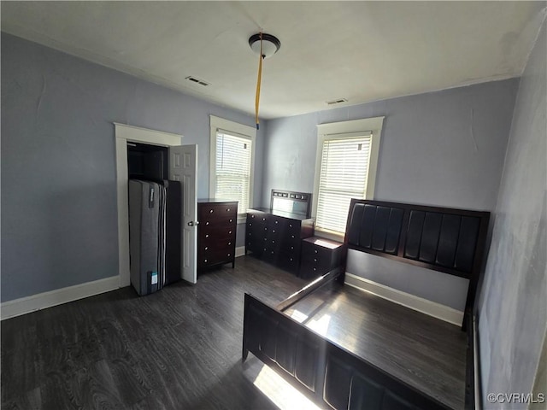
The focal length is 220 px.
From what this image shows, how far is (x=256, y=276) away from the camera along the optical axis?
11.1 feet

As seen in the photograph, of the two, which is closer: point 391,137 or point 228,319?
point 228,319

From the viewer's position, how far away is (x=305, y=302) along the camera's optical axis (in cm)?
273

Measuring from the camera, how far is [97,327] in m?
2.10

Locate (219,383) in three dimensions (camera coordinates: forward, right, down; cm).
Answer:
(161, -40, 132)

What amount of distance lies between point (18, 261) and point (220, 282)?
207cm

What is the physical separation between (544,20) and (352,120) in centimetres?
191

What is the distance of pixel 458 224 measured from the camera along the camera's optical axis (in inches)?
91.9

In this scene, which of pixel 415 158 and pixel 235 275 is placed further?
pixel 235 275

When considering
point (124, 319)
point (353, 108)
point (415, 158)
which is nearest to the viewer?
point (124, 319)

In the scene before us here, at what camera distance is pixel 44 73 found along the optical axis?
212 cm

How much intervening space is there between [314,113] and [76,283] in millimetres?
3986

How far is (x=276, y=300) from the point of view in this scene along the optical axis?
2740 mm

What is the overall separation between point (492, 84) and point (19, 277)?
510 cm

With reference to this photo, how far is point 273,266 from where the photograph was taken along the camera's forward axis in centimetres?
380

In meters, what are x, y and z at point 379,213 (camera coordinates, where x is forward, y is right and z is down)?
(2.83, 1.38, 0.12)

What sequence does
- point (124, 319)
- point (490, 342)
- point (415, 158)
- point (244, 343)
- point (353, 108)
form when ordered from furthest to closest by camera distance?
point (353, 108), point (415, 158), point (124, 319), point (244, 343), point (490, 342)

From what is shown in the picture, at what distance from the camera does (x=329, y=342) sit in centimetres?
125

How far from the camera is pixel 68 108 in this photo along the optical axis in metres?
2.28

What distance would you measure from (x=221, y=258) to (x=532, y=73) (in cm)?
376

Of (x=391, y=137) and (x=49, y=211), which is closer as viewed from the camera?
(x=49, y=211)

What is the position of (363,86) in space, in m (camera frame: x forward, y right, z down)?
(2.57, 1.06, -1.39)

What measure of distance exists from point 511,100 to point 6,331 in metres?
5.18
